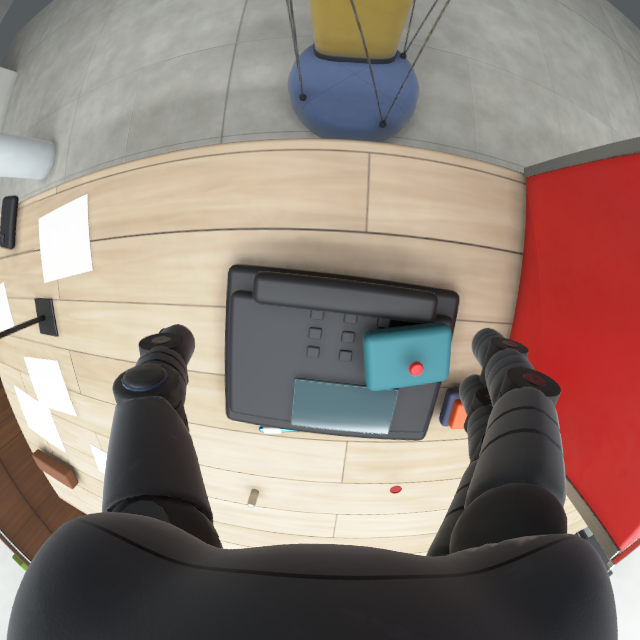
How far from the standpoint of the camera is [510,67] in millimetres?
830

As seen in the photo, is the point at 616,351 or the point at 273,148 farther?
the point at 273,148

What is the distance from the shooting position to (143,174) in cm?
42.9

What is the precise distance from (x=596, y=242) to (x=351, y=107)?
37.54 inches

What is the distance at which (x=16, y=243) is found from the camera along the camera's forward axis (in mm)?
476

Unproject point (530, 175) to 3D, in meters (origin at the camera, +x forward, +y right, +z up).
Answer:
(0.369, 0.390, 0.267)

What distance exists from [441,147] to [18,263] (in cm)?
169.2

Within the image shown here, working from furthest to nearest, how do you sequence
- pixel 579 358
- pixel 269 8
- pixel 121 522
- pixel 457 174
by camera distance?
pixel 269 8
pixel 457 174
pixel 579 358
pixel 121 522

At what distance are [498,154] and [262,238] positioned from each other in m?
1.29

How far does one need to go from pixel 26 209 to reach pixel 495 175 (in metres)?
1.18

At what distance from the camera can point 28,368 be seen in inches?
23.31

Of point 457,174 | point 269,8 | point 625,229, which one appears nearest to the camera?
point 625,229

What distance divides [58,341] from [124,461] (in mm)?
854

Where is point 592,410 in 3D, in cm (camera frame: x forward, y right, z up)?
(23.6, 36.5, -12.1)

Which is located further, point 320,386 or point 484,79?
point 484,79

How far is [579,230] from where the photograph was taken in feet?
0.89

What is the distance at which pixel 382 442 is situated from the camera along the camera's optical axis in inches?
22.00

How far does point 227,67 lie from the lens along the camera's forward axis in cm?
94.9

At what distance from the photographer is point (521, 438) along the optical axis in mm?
50

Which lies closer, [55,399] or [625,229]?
[625,229]

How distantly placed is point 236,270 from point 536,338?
0.53 m

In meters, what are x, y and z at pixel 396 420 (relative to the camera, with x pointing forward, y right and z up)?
(0.451, 0.132, -0.173)

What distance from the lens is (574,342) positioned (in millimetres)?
291
